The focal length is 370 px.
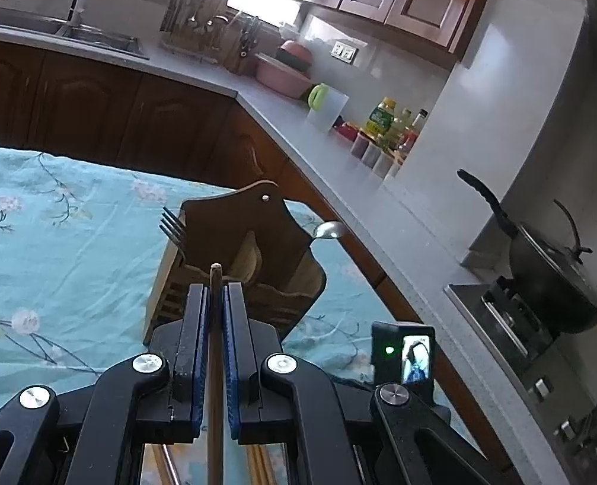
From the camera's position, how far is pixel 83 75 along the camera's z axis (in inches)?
37.72

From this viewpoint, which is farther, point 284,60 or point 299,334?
point 284,60

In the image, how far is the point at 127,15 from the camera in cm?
130.6

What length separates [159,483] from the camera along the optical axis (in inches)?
9.45

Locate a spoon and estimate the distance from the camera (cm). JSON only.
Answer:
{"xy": [329, 230], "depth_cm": 38.1}

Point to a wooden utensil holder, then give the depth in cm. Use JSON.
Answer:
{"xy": [240, 261], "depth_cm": 34.8}

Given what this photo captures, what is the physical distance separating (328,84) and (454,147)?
3.170 ft

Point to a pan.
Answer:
(549,280)

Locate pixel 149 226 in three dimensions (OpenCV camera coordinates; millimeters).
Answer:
(-211, -21, 490)

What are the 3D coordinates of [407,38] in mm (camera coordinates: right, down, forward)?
(411, -666, 1075)

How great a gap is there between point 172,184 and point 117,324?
0.33 meters

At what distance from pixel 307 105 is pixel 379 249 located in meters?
1.20

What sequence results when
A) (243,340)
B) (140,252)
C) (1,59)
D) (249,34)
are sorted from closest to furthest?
(243,340), (140,252), (1,59), (249,34)

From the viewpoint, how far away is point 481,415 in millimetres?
496

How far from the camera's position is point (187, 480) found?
25.6 cm

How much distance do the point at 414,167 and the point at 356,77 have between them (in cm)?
74.1

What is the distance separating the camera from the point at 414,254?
775 mm

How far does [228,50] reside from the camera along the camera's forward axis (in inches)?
59.27

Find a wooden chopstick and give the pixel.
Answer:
(215,452)

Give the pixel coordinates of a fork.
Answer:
(173,224)

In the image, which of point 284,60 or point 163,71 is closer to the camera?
point 163,71

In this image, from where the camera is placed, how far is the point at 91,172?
1.658 ft
